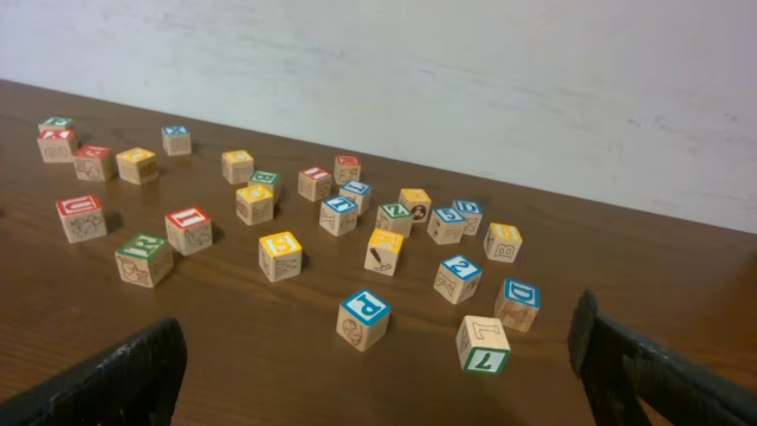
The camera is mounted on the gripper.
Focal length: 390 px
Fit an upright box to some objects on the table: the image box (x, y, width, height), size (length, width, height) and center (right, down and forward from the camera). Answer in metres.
wooden alphabet block: [457, 316, 54, 58]; [0.032, 0.029, 0.033]; [0.080, 0.106, 0.302] m
wooden alphabet block: [336, 289, 56, 62]; [0.032, 0.029, 0.032]; [-0.012, 0.087, 0.304] m

